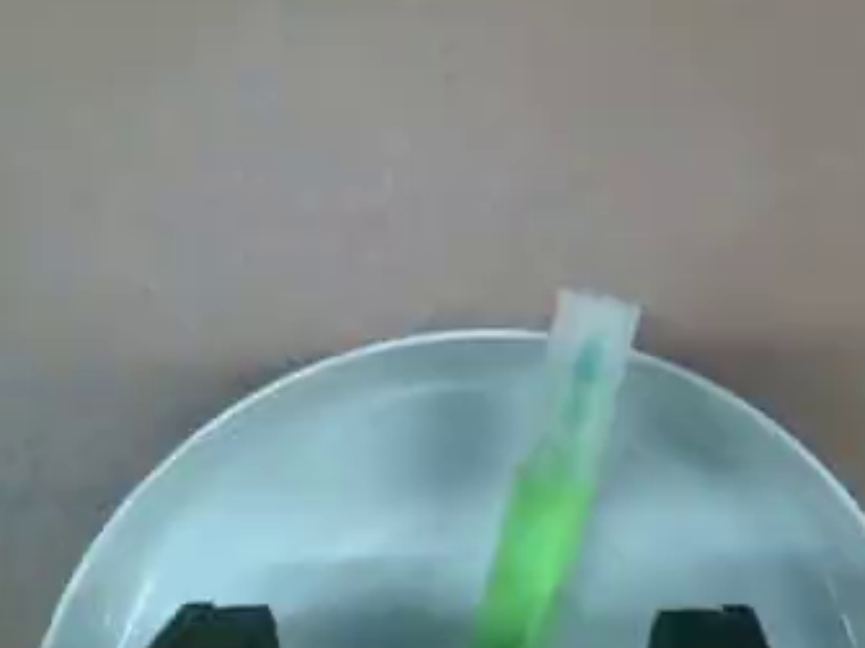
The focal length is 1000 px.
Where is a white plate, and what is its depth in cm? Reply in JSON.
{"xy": [339, 502], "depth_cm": 21.0}
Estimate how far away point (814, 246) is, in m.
0.224
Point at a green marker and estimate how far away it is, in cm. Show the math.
Location: (592, 329)
Endpoints: (485, 588), (553, 606)
Size in pixels = sqrt((553 - 485)**2 + (606 - 588)**2) = 70 px
Real size ~ 1.5 cm
Distance from the camera = focal length * real size / size in pixels = 1000 * 1.5 / 70 = 21.4 cm
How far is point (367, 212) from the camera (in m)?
0.217
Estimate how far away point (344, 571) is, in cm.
21.1
